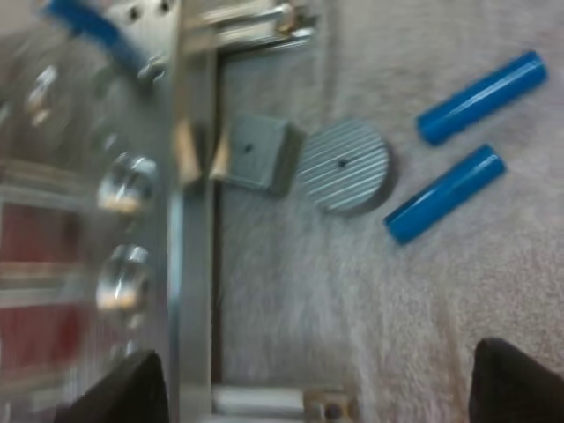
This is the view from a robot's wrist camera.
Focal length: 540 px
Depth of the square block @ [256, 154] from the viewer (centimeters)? About 29.1 cm
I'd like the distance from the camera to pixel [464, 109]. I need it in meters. About 0.260 m
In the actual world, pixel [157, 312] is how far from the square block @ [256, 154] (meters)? About 0.098 m
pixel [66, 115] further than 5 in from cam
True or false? True
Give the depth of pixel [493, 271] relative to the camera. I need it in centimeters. About 26.4 cm
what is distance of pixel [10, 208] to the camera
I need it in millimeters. About 317 mm
